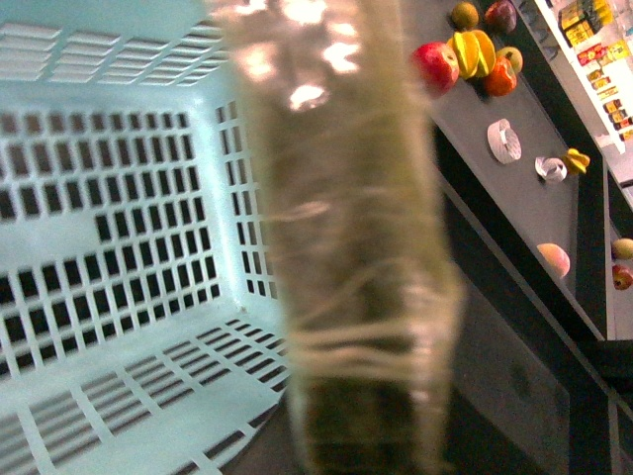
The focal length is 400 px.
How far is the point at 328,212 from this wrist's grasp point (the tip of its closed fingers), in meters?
0.050

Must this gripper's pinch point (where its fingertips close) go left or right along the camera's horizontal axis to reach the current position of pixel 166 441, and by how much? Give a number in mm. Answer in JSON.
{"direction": "left", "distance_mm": 97}

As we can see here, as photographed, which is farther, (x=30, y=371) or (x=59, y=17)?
(x=30, y=371)

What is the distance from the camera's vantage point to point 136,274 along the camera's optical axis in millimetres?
326

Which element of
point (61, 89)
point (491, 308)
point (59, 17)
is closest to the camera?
point (59, 17)

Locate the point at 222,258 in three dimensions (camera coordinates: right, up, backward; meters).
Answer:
(-0.088, -0.015, -0.371)

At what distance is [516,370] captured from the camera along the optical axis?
76.8 cm

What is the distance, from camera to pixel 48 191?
0.933 feet

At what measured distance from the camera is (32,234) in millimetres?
278

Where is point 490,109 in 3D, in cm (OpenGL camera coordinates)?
(43.2, 33.2, -97.7)

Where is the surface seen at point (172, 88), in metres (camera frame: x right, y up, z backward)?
(-0.116, 0.125, -0.318)

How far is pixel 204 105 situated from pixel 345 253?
0.318 m

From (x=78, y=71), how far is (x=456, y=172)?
60.1cm

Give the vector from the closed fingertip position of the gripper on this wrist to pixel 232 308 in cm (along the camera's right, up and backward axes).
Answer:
(-8.8, -4.3, -26.8)

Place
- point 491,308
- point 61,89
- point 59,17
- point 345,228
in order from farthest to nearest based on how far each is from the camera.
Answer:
point 491,308 → point 61,89 → point 59,17 → point 345,228

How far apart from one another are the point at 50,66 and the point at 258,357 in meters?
0.237

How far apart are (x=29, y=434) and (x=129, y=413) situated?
2.23 inches

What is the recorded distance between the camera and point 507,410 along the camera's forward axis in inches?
28.26

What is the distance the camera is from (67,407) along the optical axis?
0.260 m

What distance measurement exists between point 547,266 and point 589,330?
197mm

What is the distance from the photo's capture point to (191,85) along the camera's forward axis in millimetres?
323

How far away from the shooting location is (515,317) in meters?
0.778

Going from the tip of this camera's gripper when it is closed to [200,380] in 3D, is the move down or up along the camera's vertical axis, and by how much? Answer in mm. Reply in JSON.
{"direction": "down", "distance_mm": 79}

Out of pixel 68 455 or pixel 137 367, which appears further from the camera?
pixel 137 367

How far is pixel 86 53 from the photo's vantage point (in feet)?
0.787

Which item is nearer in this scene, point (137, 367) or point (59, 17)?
point (59, 17)

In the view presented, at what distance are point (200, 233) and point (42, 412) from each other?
0.578 ft
